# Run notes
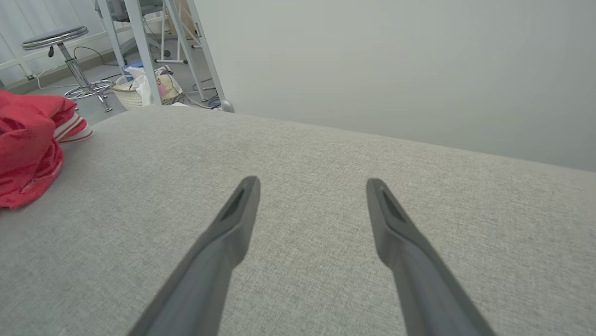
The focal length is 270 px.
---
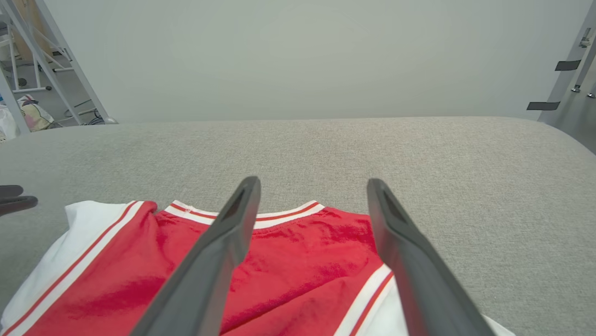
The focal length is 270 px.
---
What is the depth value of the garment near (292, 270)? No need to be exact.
approximately 22 centimetres
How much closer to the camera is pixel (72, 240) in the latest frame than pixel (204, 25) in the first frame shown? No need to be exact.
42 centimetres
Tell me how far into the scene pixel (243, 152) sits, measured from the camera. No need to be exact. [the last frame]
approximately 39 centimetres
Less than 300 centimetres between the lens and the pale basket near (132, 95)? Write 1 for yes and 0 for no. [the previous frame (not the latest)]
1
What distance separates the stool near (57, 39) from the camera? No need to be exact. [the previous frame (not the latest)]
approximately 137 centimetres
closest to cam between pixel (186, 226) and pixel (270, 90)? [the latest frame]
pixel (186, 226)
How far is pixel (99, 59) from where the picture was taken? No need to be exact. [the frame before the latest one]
approximately 264 centimetres
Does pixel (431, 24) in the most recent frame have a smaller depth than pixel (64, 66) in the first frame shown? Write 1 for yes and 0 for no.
1
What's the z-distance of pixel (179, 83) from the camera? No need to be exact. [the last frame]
approximately 71 centimetres
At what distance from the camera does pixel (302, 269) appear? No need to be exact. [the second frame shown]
approximately 22 centimetres
